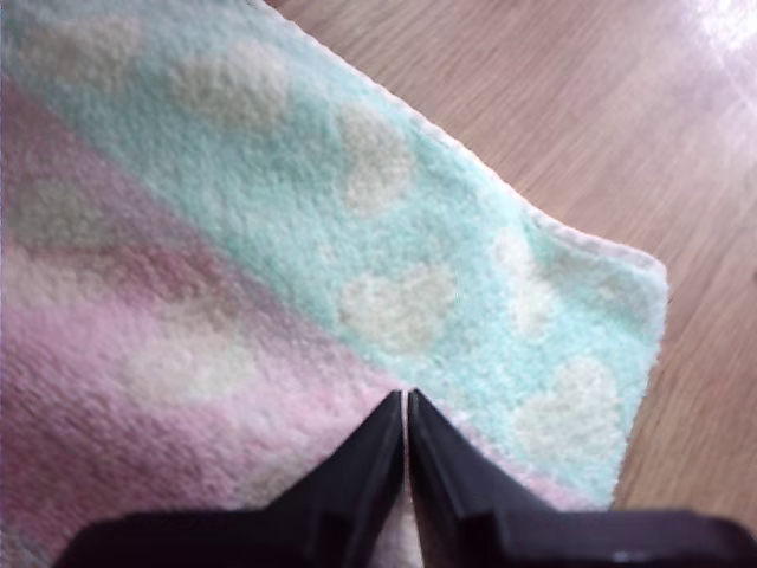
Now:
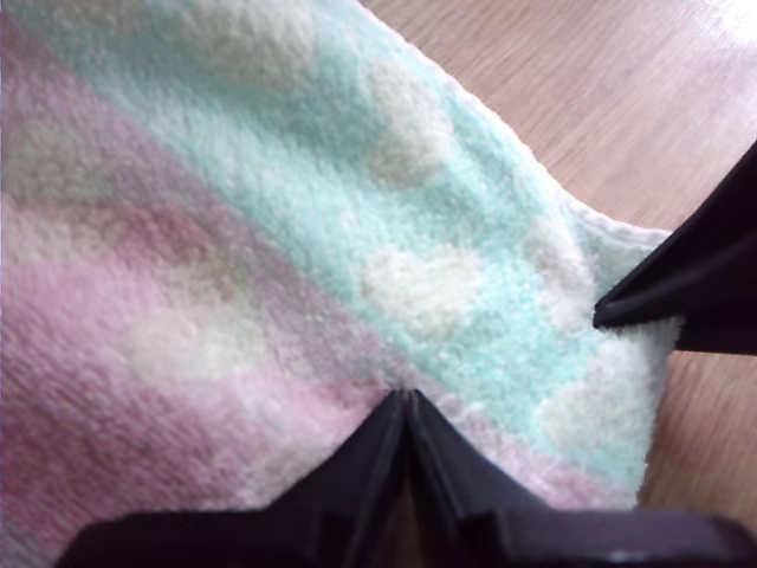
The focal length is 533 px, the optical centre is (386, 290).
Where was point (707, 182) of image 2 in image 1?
[677, 199]
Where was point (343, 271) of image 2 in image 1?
[323, 300]
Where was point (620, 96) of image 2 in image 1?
[588, 123]
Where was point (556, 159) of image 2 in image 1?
[527, 185]
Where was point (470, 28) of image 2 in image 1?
[441, 70]
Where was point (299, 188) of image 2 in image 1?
[286, 226]
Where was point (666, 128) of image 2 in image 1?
[634, 150]
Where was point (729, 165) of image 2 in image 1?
[698, 181]
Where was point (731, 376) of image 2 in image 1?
[707, 383]
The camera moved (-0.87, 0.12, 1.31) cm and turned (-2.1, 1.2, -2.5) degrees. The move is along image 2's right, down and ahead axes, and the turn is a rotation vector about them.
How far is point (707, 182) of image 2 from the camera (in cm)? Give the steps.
In image 1: (677, 199)
Lens distortion: small
Corrected for the turn = (677, 199) rotated by (2.1, -1.2, 2.5) degrees = (669, 192)
Shift in x = 669 - 707 = -38 px
Pixels from centre = 669 - 386 = 283 px
Depth = (focal length × move right - pixels from centre × move ahead) / shift = (533 × (-0.87) - 283 × 1.31) / (-38) = (-463.71 - 370.73) / (-38) = -834.44 / (-38) = 22.0 cm
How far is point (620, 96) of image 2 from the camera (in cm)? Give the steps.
In image 1: (588, 123)
Lens distortion: small
Corrected for the turn = (588, 123) rotated by (2.1, -1.2, 2.5) degrees = (585, 112)
Shift in x = 585 - 620 = -35 px
Pixels from centre = 585 - 386 = 199 px
Depth = (focal length × move right - pixels from centre × move ahead) / shift = (533 × (-0.87) - 199 × 1.31) / (-35) = (-463.71 - 260.69) / (-35) = -724.4 / (-35) = 20.7 cm
